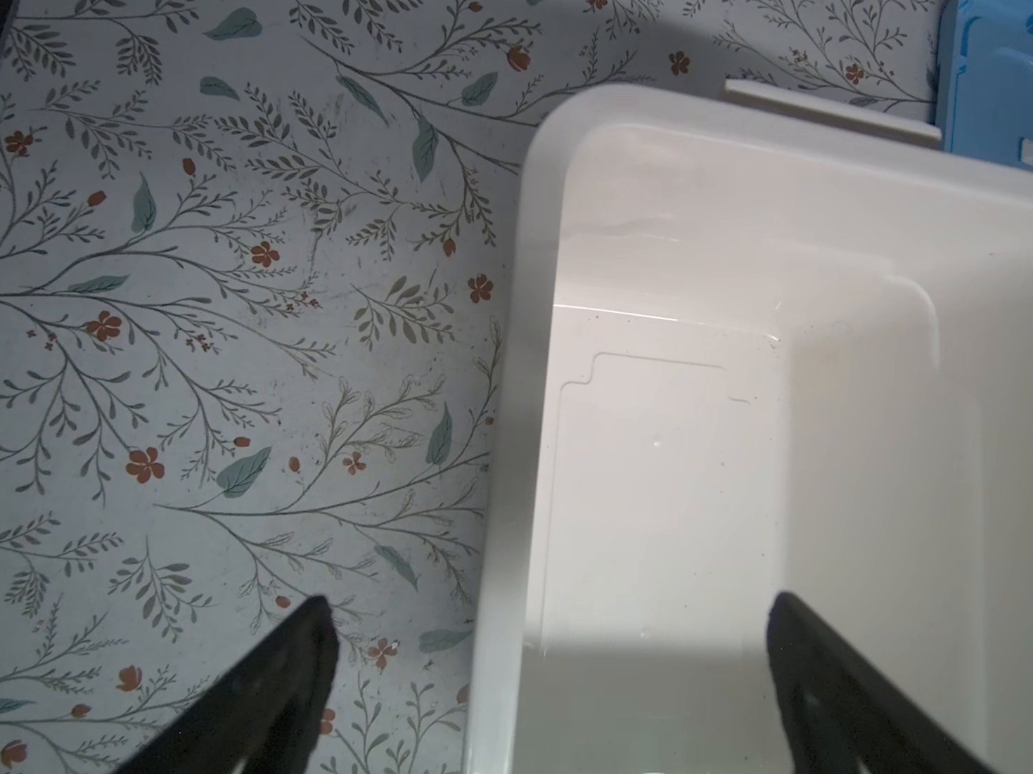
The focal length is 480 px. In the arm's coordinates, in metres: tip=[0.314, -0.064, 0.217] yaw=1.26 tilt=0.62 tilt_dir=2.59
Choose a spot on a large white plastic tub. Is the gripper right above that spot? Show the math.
Large white plastic tub: pixel (907, 427)
Going straight down, the gripper lands at: (523, 571)
Offset right in the image: about 0.217 m
Offset up in the image: about 0.033 m
Image right, in the arm's axes = (cos(yaw), sin(yaw)) = (cos(1.26), sin(1.26)) = (0.306, 0.952)
Image up, in the arm's axes = (-sin(yaw), cos(yaw)) = (-0.952, 0.306)
Move = offset right * image right + offset up * image up = 0.217 * (0.306, 0.952) + 0.033 * (-0.952, 0.306) = (0.035, 0.217) m
Target = tip + move = (0.314, -0.064) + (0.035, 0.217) = (0.349, 0.153) m
Distance to move = sqrt(0.035^2 + 0.217^2) = 0.220 m
Lined up (within 0.02 m)? 0.220 >= 0.02, so no
